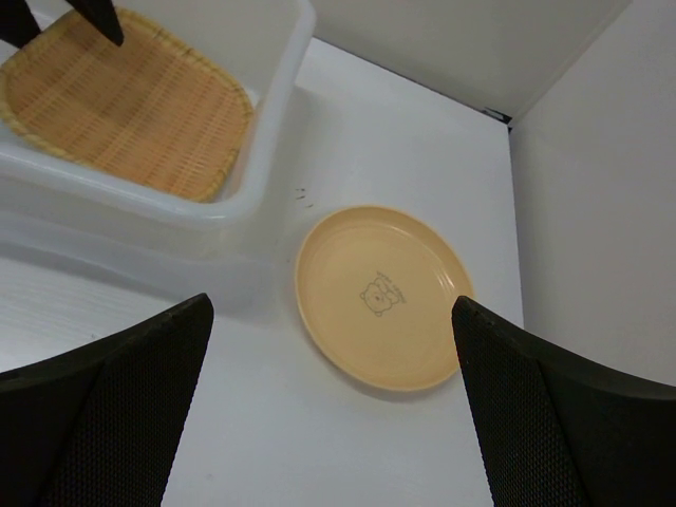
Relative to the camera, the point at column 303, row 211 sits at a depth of 45 cm.
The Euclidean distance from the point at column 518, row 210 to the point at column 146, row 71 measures 51 cm.
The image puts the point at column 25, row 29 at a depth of 36 cm.
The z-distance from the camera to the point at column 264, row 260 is 41 cm.
